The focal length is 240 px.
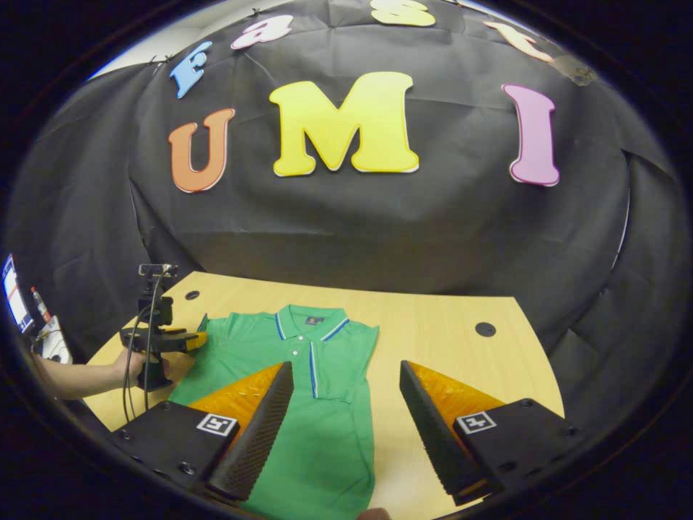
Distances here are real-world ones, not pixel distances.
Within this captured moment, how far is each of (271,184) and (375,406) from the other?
1.978 feet

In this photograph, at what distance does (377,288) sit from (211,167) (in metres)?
0.642

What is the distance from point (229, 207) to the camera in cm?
59.8

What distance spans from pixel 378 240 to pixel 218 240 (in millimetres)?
500

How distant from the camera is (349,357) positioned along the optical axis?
41.0cm

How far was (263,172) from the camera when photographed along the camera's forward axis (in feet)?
1.769

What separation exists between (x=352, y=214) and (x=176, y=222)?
63.9cm

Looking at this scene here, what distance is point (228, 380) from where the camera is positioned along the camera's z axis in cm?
34.1

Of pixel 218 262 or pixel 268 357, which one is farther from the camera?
pixel 218 262

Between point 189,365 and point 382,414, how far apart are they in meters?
0.409

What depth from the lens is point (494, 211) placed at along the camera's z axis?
44.9 cm

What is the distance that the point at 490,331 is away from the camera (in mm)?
442

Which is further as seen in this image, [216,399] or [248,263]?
[248,263]

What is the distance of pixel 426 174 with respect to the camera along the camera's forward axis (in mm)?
456

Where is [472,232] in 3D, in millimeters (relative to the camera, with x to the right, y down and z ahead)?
(298, -77, 487)

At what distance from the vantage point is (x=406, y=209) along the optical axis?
1.644 feet

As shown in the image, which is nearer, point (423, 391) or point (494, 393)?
point (423, 391)

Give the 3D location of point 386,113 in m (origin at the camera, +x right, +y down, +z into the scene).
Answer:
(0.090, -0.375, 0.414)

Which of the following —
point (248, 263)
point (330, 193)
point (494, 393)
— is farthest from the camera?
point (248, 263)

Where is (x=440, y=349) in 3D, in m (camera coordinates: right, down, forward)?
(0.196, 0.209, 0.417)

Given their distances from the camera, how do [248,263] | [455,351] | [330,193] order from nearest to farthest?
1. [455,351]
2. [330,193]
3. [248,263]

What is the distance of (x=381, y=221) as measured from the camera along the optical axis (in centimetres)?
52.9

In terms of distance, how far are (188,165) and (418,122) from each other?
687 millimetres
